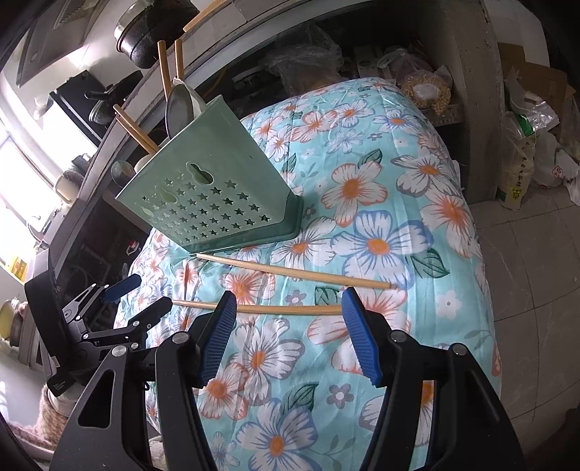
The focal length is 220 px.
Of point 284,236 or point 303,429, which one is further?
point 284,236

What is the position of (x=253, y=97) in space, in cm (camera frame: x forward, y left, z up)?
(72.7, 13.2, 54.7)

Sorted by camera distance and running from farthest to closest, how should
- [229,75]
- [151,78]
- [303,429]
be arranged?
[229,75], [151,78], [303,429]

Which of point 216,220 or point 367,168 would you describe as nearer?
point 367,168

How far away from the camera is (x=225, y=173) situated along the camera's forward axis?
163 mm

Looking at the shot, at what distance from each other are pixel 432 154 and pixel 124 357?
27.3 cm

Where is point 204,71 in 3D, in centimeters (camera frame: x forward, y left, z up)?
(36.5, 18.2, 37.0)

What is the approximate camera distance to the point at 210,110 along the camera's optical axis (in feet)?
0.450

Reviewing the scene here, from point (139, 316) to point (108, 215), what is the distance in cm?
147.8

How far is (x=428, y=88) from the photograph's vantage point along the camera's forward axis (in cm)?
34.1

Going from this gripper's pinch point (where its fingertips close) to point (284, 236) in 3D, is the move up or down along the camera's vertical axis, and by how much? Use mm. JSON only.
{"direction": "up", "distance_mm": 39}

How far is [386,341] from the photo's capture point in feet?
0.239

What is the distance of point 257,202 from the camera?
18.9cm

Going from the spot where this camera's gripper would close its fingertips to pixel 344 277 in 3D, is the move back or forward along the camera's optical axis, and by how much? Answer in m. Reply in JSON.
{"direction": "forward", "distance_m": 0.033}

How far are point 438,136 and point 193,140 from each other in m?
0.409

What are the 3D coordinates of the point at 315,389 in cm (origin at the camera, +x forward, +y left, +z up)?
(12.5, -1.9, -10.1)

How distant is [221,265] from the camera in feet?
0.818

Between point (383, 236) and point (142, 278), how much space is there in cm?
38.7

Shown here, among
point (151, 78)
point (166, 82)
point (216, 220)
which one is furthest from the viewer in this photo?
point (151, 78)

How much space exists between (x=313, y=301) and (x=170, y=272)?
0.230 meters

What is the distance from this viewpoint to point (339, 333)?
0.142 meters

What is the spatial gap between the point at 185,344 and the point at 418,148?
243 millimetres

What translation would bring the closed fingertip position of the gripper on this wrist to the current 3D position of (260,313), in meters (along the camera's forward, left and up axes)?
(0.055, 0.024, -0.027)

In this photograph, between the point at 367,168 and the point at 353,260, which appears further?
the point at 367,168

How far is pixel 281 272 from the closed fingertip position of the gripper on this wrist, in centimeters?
6.9

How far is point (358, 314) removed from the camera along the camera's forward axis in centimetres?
9.2

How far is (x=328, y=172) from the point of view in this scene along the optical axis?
0.737ft
